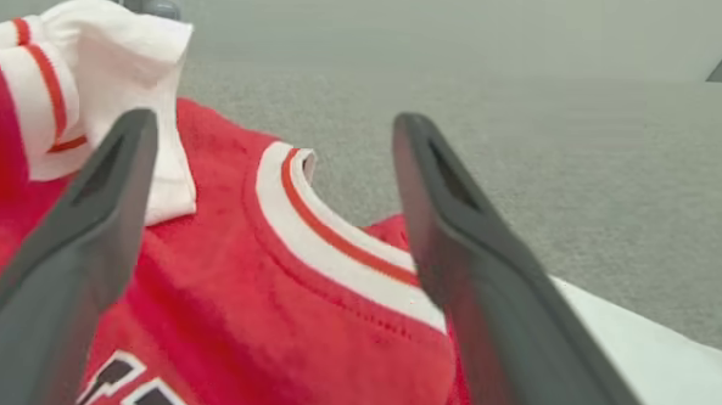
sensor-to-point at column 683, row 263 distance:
11.5 in
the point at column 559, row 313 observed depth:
2.9 in
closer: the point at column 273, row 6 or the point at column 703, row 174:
the point at column 703, row 174
